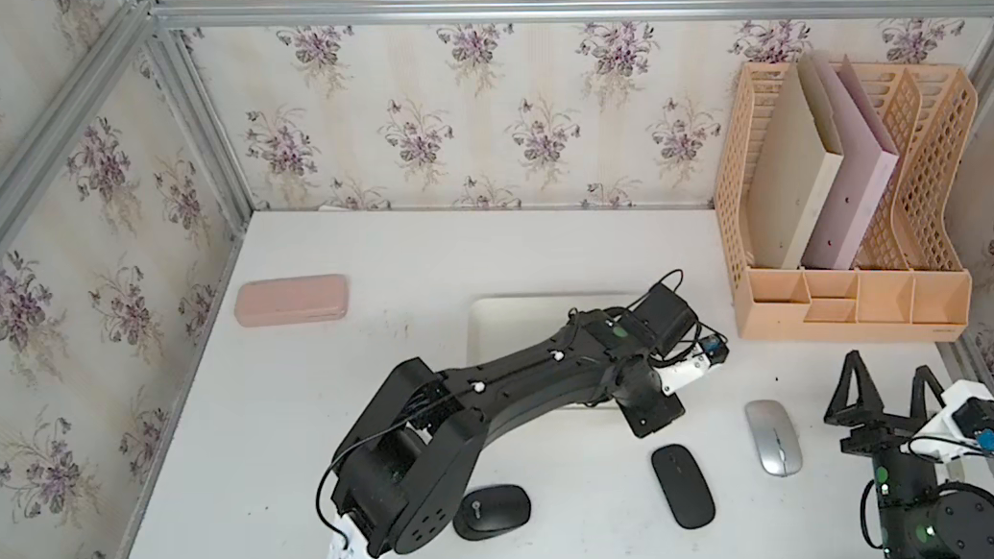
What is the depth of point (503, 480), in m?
0.915
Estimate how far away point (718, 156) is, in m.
1.197
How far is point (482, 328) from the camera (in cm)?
102.2
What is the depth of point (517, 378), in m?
0.589
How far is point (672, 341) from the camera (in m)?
0.767
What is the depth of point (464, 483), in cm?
52.9
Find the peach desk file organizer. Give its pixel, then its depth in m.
(909, 279), 1.024 m
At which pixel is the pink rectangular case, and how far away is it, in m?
(325, 299), 1.090 m
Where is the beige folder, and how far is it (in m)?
(795, 151), 1.025 m
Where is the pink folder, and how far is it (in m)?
(869, 156), 0.896 m
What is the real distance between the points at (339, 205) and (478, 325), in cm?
40.9
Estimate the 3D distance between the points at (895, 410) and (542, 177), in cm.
65.9
